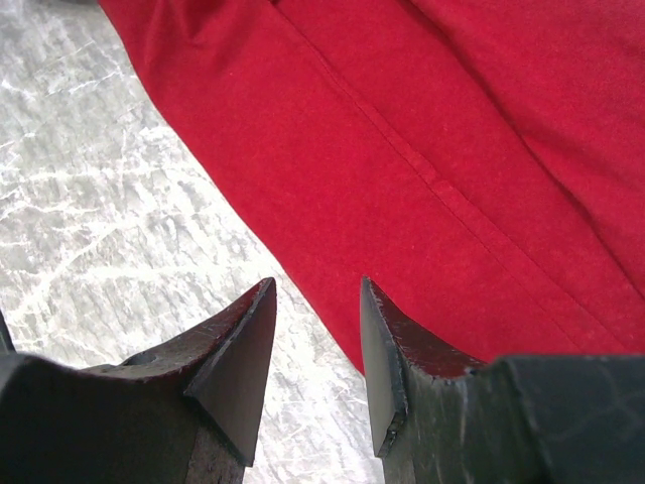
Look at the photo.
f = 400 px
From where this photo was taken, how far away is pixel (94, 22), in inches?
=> 12.3
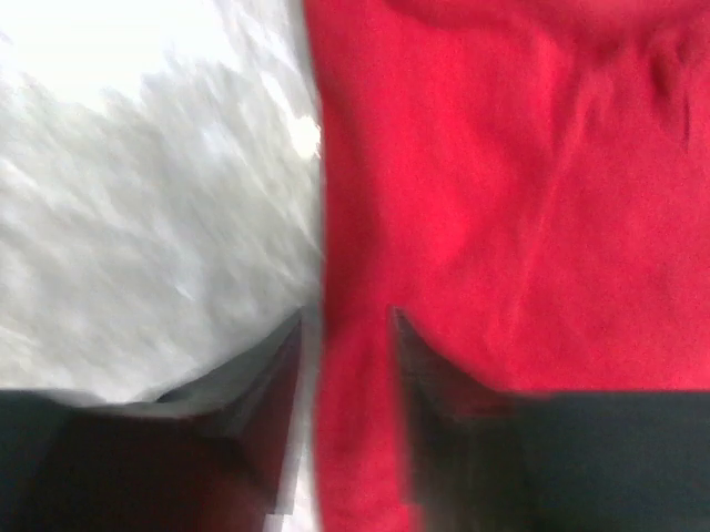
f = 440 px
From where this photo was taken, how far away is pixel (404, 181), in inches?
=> 6.3
